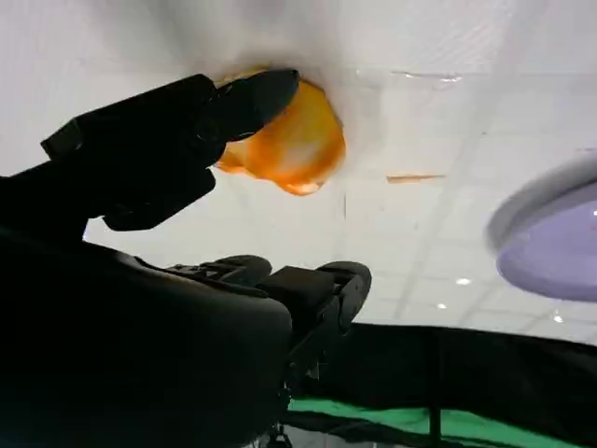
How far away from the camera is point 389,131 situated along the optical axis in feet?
0.768

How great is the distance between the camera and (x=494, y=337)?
0.873 metres

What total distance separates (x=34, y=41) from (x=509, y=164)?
0.308 m

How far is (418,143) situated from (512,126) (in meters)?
0.055

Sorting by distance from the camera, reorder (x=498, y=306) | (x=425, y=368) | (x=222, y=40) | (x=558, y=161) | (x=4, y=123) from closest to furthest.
(x=222, y=40) → (x=558, y=161) → (x=4, y=123) → (x=498, y=306) → (x=425, y=368)

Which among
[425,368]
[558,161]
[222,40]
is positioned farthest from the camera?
[425,368]

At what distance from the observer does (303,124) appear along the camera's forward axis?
0.204 meters

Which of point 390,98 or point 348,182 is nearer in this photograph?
point 390,98

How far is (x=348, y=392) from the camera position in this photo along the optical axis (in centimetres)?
82.8

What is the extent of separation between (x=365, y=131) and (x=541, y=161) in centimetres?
11.7

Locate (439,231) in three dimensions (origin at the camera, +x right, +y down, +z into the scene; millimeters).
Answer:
(126, 3, 328)

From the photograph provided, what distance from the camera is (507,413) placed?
2.628 ft

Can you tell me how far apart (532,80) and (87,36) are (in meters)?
0.246

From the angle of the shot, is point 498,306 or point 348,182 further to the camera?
point 498,306

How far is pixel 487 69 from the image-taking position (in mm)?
187

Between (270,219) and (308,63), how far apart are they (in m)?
0.177

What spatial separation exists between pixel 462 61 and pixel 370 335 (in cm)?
77.6

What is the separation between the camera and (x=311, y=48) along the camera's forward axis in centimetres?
19.2

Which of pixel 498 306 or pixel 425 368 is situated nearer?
pixel 498 306

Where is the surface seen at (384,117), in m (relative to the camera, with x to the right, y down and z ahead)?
(0.053, -0.068, 0.225)

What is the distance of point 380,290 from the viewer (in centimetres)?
47.4

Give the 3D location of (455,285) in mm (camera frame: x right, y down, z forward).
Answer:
(181, 67, 422)

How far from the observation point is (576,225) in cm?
28.7
